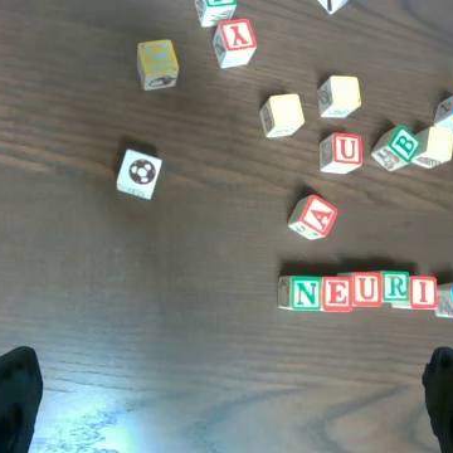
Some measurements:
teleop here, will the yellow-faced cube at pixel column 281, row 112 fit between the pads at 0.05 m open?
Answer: yes
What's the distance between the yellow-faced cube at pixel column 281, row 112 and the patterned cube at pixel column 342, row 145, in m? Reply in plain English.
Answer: Straight line: 0.067 m.
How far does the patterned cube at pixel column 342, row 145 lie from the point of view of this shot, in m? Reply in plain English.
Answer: It's about 0.387 m away.
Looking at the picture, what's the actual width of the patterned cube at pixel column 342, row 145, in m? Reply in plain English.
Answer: I'd say 0.039 m.
